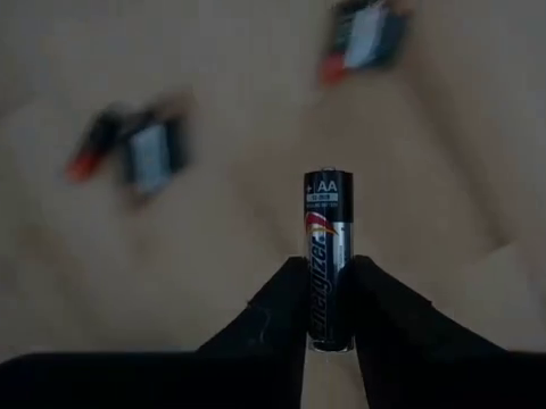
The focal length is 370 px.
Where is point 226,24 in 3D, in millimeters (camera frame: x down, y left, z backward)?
(-113, 29, -233)

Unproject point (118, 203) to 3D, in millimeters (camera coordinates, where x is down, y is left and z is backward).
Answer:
(0, 102, -250)

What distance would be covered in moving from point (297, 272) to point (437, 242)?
192mm

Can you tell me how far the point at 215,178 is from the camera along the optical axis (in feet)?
0.810

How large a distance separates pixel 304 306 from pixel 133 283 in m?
0.209

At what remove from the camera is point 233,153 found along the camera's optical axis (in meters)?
0.244

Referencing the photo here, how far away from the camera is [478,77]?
23.4 cm

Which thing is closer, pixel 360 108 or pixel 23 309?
pixel 360 108

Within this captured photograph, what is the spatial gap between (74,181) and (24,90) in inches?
2.52

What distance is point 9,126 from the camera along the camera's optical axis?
0.804ft

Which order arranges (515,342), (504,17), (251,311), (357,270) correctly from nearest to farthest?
(251,311)
(357,270)
(504,17)
(515,342)

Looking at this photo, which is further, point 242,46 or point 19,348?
point 19,348

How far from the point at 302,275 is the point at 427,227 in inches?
7.42

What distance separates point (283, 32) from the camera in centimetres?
23.3

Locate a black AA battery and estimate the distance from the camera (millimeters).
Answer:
(327, 256), 95 millimeters

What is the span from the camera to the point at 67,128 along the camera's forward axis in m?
0.244

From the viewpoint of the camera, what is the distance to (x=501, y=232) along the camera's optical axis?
24.7 cm

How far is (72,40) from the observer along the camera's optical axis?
0.237 metres
